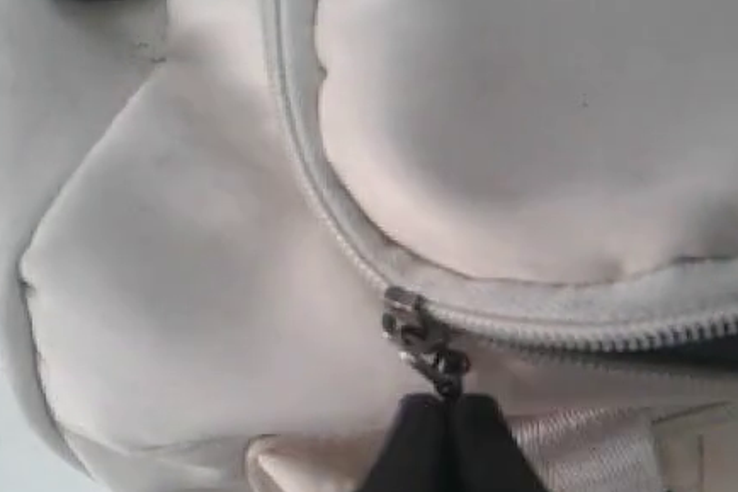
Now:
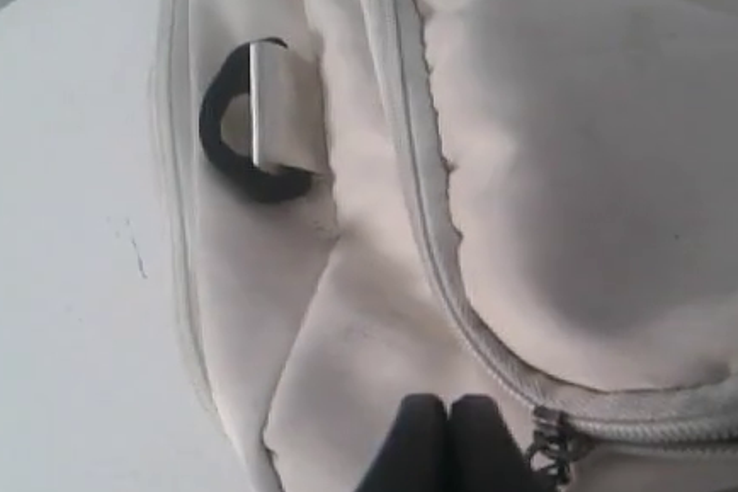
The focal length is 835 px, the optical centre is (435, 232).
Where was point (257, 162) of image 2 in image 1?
out of view
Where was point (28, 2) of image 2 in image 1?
out of view
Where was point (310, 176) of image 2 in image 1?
out of view
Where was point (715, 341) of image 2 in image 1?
[611, 235]
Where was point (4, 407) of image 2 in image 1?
out of view
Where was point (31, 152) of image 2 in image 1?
out of view
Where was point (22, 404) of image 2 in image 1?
out of view
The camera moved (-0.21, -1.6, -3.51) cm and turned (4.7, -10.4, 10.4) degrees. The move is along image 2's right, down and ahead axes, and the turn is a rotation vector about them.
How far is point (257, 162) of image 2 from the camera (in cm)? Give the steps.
Same point in image 1: out of view, so can't triangulate
Estimated depth ≈ 22.8 cm
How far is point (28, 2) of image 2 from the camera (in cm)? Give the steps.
Same point in image 1: out of view, so can't triangulate
Estimated depth ≈ 61.0 cm
